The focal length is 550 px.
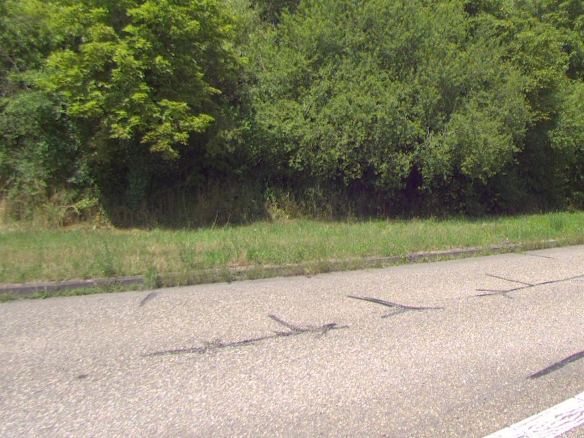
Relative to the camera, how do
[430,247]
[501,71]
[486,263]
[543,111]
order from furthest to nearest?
[543,111], [501,71], [430,247], [486,263]

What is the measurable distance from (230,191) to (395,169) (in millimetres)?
4341

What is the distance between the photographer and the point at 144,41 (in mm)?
11403

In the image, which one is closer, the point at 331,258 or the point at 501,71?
the point at 331,258

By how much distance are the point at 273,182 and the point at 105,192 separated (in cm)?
436

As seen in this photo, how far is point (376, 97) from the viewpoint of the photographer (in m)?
14.0

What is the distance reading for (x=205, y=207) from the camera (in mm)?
14535

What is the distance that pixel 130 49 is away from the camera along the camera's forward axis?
1187cm

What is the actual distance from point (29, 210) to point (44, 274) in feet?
22.0

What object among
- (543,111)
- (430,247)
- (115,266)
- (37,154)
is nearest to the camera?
(115,266)

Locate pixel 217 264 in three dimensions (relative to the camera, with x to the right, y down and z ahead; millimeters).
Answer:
(-981, 583, 7743)

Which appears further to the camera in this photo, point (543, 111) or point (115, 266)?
point (543, 111)

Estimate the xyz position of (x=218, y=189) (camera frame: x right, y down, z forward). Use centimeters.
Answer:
(-194, -79, 1519)

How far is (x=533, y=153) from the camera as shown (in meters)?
18.7

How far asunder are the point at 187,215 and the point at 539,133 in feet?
37.2

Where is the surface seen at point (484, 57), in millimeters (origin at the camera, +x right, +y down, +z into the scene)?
(5478, -4409, 14898)

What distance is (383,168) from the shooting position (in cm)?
1365

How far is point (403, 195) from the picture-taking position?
56.5 feet

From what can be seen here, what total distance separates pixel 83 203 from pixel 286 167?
5.43 meters

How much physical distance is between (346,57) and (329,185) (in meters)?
3.68

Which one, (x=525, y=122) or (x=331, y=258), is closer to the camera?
(x=331, y=258)

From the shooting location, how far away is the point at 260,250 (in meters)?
8.10

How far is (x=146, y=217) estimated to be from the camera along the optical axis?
13794 millimetres
